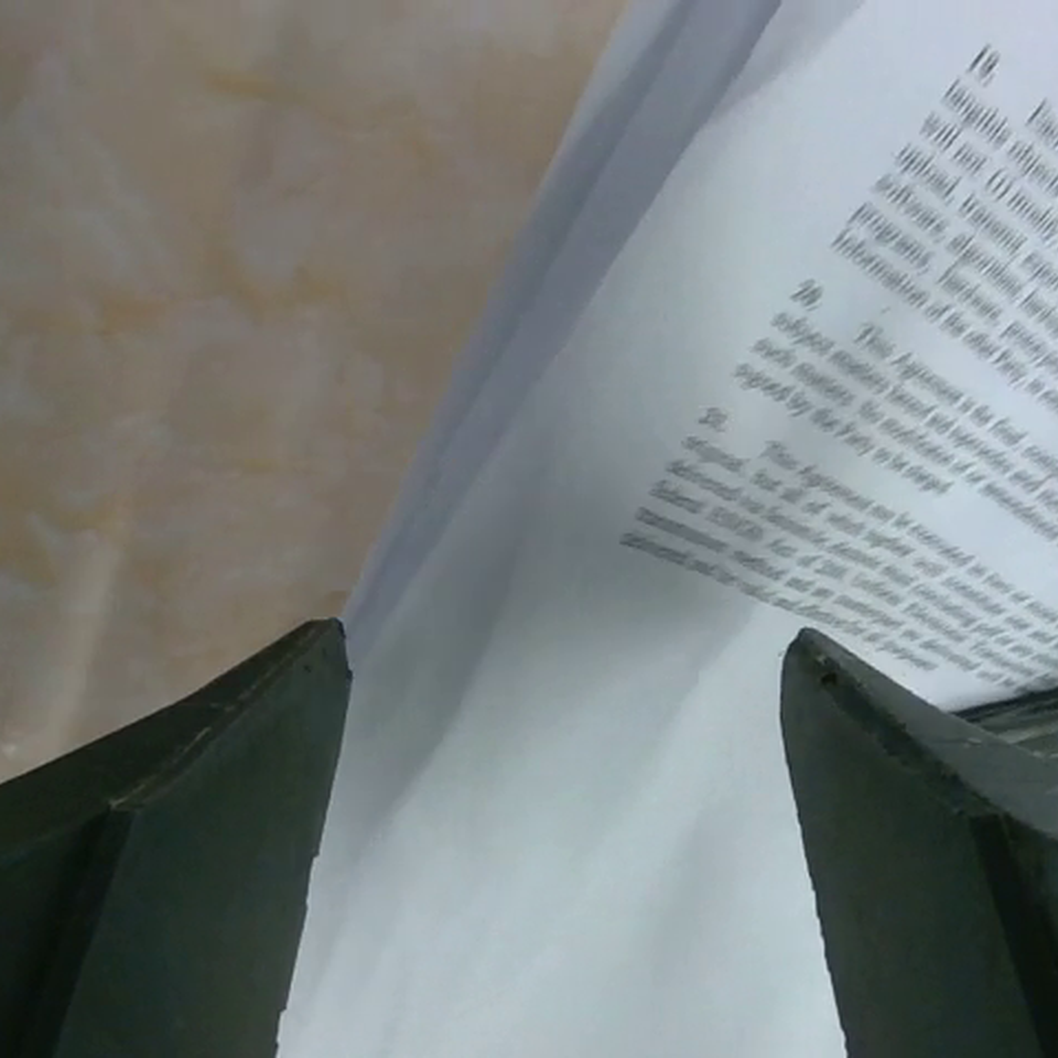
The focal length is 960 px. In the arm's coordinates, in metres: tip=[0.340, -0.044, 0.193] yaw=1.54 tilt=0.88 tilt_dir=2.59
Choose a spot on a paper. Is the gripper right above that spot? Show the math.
Paper: pixel (997, 395)
Spot straight below the gripper: (503, 629)
Offset right in the picture ≈ 0.066 m
Offset up in the picture ≈ 0.041 m
Picture right, in the arm's axes = (cos(yaw), sin(yaw)) = (cos(1.54), sin(1.54)) = (0.031, 1.000)
Picture up, in the arm's axes = (-sin(yaw), cos(yaw)) = (-1.000, 0.031)
Move = offset right × picture right + offset up × picture up = 0.066 × (0.031, 1.000) + 0.041 × (-1.000, 0.031) = (-0.039, 0.067) m
New position = tip + move = (0.340, -0.044) + (-0.039, 0.067) = (0.301, 0.023) m
Distance to move = √((-0.039)² + 0.067²) = 0.078 m
Lined up (within 0.02 m)? 0.078 ≥ 0.02, so no
